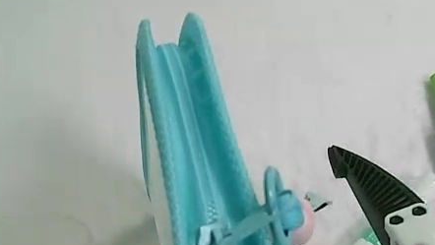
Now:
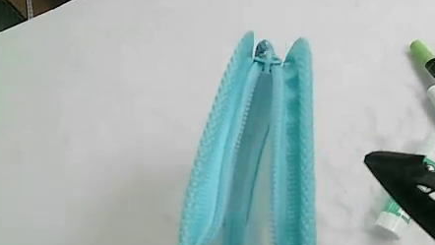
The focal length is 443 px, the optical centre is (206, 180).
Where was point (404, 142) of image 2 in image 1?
[401, 173]
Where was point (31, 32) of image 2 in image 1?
out of view
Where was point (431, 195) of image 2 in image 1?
moved
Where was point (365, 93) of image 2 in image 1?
[374, 112]
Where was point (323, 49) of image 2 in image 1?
[344, 53]
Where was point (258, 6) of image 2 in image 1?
out of view
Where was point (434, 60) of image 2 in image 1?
out of view
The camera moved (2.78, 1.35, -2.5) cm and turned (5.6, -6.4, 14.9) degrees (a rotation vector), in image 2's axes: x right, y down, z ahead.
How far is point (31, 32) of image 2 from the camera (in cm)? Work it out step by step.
In image 1: out of view, so can't triangulate
Depth ≈ 52.2 cm
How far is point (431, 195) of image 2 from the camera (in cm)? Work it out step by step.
In image 1: it moved, so can't triangulate
Depth ≈ 14.1 cm
